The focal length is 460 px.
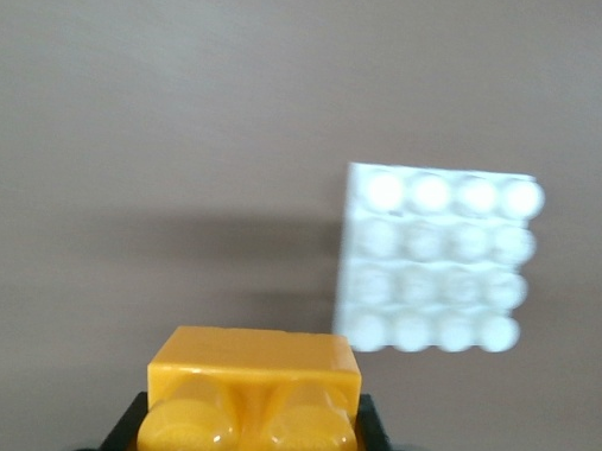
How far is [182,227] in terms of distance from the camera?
299 millimetres

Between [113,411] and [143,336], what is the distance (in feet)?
0.200

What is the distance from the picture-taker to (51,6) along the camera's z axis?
0.863 feet

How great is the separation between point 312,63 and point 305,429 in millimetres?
236

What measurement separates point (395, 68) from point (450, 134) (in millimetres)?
59

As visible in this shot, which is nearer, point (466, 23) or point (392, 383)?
point (466, 23)

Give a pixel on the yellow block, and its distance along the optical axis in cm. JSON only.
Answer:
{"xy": [253, 406], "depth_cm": 13.1}

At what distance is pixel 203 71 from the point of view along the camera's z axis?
11.18 inches

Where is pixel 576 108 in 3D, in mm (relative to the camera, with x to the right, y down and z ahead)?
(193, -82, 331)

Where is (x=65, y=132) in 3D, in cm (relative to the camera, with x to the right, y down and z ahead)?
(-14.4, -5.7, 27.7)

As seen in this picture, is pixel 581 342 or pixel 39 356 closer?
pixel 39 356

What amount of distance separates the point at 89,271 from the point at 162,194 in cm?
7.0

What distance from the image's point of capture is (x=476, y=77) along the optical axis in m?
0.314

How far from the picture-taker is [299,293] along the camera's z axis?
0.322m

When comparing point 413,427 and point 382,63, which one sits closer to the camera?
point 382,63

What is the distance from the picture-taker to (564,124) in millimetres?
332

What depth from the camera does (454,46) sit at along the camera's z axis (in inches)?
12.11

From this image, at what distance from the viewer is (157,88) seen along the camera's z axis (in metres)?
0.281
